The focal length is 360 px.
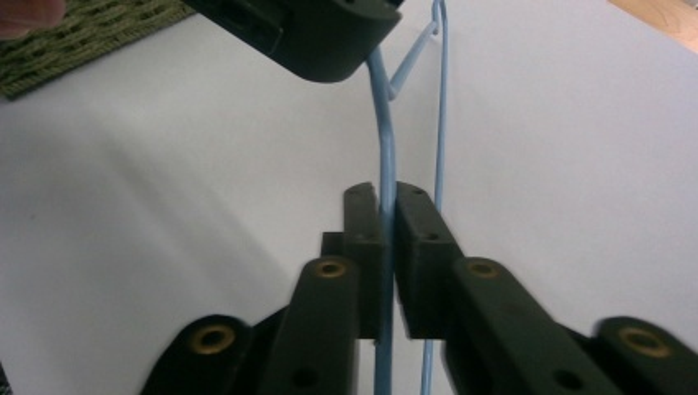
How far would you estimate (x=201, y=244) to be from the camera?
0.206 m

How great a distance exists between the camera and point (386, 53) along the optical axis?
278mm

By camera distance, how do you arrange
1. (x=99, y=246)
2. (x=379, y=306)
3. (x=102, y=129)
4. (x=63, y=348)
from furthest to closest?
1. (x=102, y=129)
2. (x=99, y=246)
3. (x=63, y=348)
4. (x=379, y=306)

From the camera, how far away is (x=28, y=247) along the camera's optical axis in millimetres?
201

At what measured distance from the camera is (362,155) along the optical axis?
237mm

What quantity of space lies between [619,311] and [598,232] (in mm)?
47

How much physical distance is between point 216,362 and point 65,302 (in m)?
0.191

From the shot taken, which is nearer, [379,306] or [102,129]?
[379,306]

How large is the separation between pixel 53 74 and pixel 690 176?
1.448 ft

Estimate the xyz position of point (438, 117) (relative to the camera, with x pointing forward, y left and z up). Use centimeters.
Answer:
(25.3, -6.5, 5.7)

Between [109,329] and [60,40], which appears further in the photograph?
[60,40]

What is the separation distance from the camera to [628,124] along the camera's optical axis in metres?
0.256

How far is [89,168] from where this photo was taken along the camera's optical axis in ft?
0.733

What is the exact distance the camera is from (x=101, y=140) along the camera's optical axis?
233mm

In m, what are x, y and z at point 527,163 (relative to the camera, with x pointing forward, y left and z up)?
(0.239, -0.121, 0.023)

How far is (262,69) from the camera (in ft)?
0.869

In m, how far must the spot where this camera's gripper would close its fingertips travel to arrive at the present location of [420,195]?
0.018

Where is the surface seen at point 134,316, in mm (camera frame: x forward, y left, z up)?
(188, 113, -63)

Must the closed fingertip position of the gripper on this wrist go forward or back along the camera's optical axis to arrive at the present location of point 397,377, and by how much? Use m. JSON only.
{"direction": "forward", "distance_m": 0.068}

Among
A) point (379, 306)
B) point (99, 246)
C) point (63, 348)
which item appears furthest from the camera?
point (99, 246)

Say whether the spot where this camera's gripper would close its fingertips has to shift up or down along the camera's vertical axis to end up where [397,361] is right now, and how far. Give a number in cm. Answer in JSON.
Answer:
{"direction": "down", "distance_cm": 7.6}

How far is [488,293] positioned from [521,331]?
10 millimetres

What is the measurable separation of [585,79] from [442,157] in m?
0.141

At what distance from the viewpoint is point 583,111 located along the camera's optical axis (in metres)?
0.261

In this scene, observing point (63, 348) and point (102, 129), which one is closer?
point (63, 348)

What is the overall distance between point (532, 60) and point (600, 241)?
15.1 cm

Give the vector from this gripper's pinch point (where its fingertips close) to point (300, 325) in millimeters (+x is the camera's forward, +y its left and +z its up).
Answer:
(-54, 17, -12)
